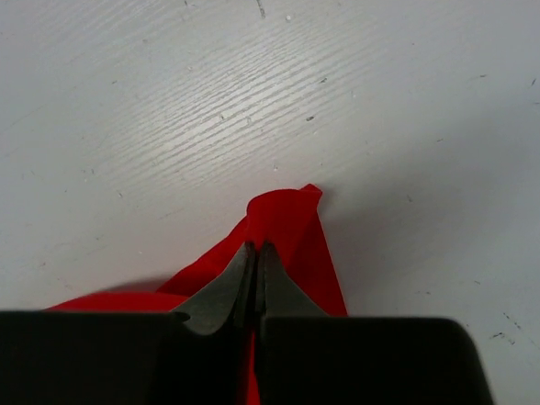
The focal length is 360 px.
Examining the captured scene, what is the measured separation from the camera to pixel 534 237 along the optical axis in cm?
20.2

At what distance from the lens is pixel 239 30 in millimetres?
204

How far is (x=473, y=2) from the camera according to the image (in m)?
0.187

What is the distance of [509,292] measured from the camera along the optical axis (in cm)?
20.9

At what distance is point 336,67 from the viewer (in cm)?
20.1

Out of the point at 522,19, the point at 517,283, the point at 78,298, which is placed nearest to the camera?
the point at 522,19

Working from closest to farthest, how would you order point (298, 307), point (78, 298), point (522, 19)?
point (298, 307)
point (522, 19)
point (78, 298)

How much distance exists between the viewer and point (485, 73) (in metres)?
0.192

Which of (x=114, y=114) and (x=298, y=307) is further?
(x=114, y=114)

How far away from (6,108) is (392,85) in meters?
0.236

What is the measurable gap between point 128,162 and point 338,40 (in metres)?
0.143

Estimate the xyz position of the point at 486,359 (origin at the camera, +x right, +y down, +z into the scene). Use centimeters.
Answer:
(13.5, 9.8, 21.7)

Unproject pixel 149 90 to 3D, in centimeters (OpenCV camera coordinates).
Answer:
(-7.2, -6.7, 21.6)

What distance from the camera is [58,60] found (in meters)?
0.219

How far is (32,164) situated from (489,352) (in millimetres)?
312

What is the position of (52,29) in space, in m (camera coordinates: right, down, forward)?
(-0.129, -0.103, 0.217)

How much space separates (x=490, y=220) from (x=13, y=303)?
318 mm

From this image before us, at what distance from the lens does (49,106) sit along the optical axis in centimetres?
22.5

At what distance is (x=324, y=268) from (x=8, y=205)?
0.696 feet

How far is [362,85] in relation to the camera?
0.659 feet

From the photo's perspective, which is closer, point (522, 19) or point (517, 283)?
point (522, 19)

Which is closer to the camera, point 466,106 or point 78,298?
point 466,106

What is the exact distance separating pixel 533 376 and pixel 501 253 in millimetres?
83
